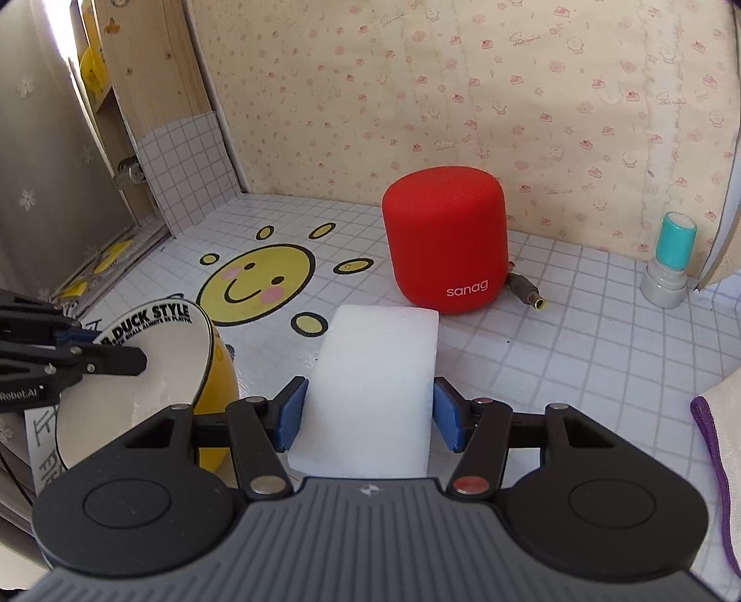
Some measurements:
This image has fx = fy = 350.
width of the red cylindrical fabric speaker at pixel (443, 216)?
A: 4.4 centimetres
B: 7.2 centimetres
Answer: B
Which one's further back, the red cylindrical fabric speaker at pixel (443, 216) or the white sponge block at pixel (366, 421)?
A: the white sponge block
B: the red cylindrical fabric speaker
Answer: B
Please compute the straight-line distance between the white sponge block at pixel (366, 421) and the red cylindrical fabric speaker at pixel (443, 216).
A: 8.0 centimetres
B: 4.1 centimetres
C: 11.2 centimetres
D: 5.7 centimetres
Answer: C
